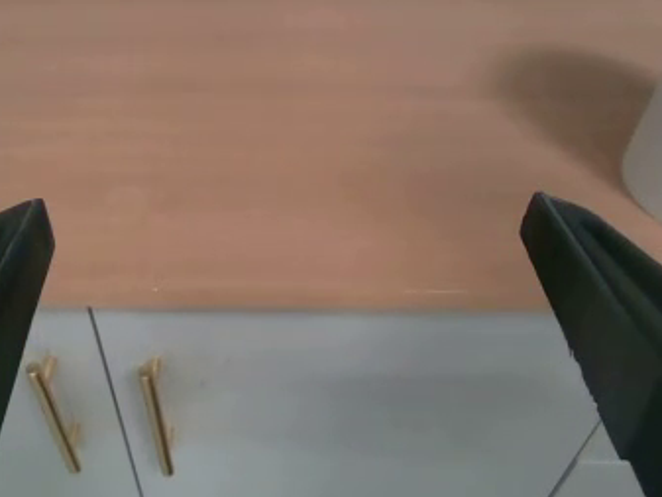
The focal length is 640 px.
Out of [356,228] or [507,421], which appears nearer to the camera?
[356,228]

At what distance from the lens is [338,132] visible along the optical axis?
0.546 m

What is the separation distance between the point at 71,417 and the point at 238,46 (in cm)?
39.8

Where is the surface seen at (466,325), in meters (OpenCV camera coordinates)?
(0.088, 0.051, 0.439)

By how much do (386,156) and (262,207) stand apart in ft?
0.394

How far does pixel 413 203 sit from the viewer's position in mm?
486

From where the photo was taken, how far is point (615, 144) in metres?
0.565

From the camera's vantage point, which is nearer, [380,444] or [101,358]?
[101,358]

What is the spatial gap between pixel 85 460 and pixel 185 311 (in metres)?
0.268

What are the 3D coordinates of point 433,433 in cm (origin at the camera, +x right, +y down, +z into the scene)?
(8.6, 16.0, 56.8)

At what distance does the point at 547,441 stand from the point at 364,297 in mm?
287

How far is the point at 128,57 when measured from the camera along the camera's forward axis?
2.023ft

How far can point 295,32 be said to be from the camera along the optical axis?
68.3cm

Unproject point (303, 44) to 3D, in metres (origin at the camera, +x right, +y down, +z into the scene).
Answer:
(-0.031, -0.213, 0.665)

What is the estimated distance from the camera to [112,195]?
46.3 cm

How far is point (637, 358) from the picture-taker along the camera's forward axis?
0.105m

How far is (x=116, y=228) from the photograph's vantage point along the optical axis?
437 millimetres

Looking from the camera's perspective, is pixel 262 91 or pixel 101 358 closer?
pixel 101 358

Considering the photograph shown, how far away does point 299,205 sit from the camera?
0.473 meters

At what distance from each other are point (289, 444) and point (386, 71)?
363 mm

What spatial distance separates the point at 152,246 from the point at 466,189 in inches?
9.47
